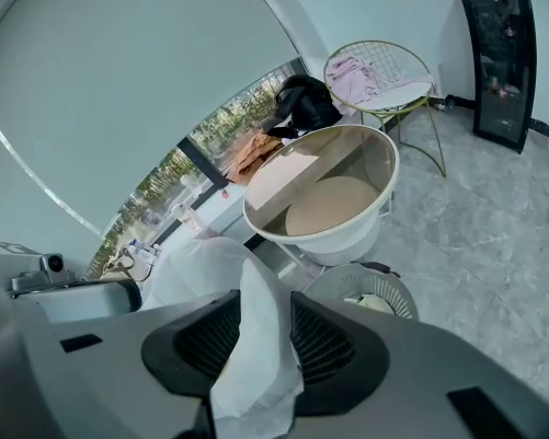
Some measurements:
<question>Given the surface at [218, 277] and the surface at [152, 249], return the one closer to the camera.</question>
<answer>The surface at [218, 277]</answer>
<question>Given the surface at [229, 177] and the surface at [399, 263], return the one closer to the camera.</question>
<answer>The surface at [399, 263]</answer>
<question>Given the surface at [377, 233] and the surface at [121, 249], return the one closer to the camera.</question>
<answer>The surface at [377, 233]</answer>
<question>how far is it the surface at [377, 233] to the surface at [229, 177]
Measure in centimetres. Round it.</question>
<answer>Around 87 cm</answer>
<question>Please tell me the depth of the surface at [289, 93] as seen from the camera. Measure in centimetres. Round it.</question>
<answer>Around 72 cm</answer>
